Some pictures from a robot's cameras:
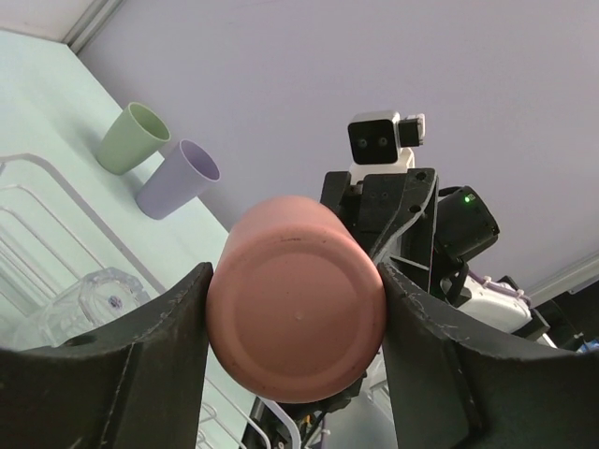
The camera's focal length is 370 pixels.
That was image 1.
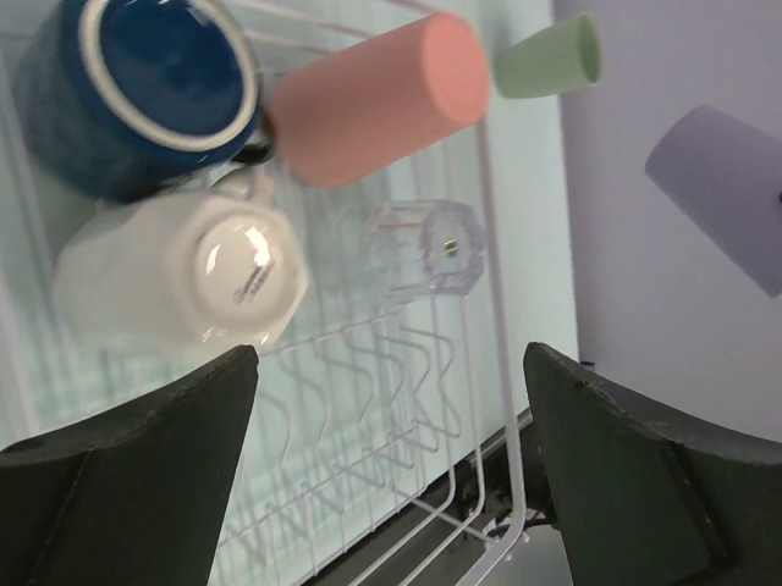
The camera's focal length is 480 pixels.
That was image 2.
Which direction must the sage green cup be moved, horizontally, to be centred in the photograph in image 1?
right

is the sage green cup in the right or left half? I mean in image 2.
right

